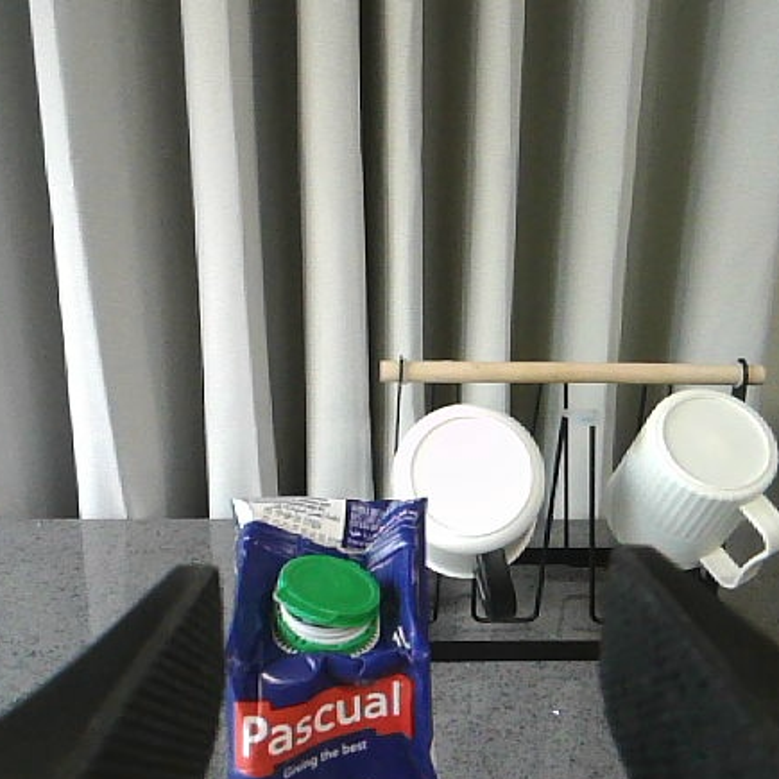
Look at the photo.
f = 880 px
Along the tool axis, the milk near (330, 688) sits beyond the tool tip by 102 mm.
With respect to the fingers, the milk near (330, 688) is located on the left.
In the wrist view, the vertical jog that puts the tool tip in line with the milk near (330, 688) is 89 mm down.
